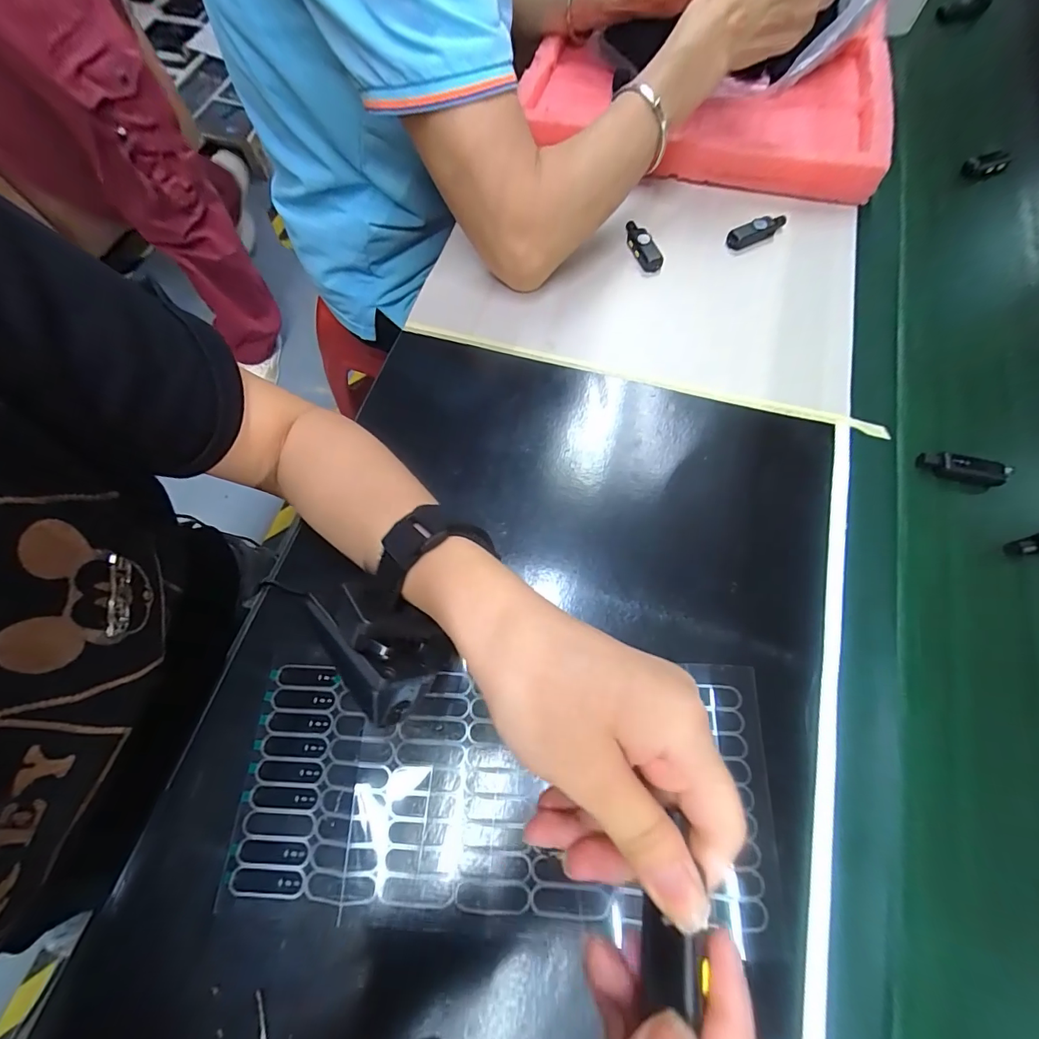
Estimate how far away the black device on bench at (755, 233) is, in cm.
41.8
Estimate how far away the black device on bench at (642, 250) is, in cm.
41.3
